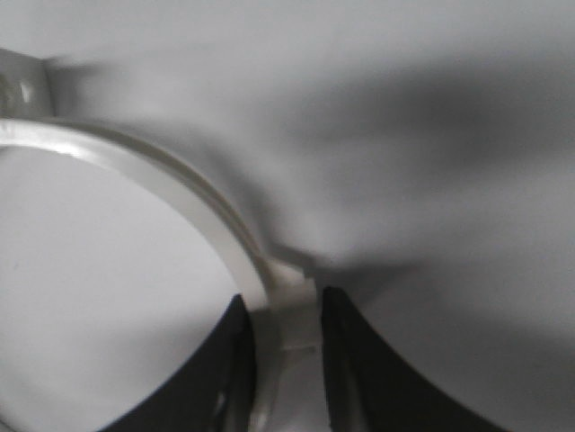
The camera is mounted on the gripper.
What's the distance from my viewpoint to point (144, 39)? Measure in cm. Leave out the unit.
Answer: 12.9
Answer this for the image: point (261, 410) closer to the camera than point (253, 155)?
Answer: yes
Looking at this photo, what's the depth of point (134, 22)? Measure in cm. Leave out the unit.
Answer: 12.9
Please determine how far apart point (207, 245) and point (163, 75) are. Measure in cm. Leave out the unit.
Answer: 5.2
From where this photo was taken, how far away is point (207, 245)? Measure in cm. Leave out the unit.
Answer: 13.4
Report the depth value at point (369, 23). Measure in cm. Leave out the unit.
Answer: 12.2
